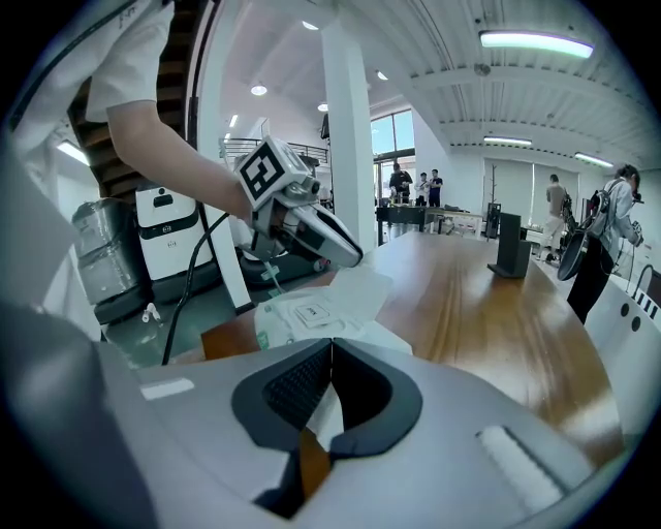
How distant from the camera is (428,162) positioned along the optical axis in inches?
164.66

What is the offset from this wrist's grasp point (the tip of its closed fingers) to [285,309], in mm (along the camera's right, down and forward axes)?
(-50, 4, 75)

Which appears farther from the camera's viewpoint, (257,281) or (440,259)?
(257,281)

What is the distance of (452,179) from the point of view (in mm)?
3858

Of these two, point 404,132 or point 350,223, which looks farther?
point 404,132

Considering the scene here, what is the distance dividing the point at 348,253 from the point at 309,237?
48mm

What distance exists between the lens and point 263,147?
0.464 feet

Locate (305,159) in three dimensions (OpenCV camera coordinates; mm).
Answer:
(-217, -820, 1103)

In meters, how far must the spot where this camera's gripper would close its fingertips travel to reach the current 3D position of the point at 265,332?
0.089

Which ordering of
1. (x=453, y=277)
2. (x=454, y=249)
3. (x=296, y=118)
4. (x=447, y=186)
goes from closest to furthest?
(x=453, y=277), (x=454, y=249), (x=447, y=186), (x=296, y=118)

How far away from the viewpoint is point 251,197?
0.161m

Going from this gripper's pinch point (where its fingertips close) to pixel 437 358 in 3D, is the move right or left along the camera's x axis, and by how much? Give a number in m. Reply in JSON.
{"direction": "right", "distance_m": 0.131}

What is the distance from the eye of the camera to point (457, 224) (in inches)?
162.31

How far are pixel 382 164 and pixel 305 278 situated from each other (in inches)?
233.89

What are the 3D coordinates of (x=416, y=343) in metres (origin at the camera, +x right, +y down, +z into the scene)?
(0.108, 0.104, 0.173)

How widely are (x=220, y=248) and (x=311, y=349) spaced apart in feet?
3.116

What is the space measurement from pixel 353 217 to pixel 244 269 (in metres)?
0.917

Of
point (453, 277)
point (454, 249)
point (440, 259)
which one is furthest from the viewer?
point (454, 249)

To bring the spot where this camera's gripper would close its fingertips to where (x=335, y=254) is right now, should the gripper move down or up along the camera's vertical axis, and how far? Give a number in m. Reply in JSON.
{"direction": "up", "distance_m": 0.062}

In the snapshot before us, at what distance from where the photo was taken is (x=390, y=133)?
4532 mm

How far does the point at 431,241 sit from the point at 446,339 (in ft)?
1.870

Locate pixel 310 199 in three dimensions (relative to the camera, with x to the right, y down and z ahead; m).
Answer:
(-0.030, -0.085, 0.202)

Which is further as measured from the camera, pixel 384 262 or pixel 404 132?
pixel 404 132

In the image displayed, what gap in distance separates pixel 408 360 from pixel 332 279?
0.944 ft

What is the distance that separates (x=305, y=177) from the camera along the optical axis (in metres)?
0.187

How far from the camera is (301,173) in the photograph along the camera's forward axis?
16.7 centimetres

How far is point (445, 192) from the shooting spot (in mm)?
4154
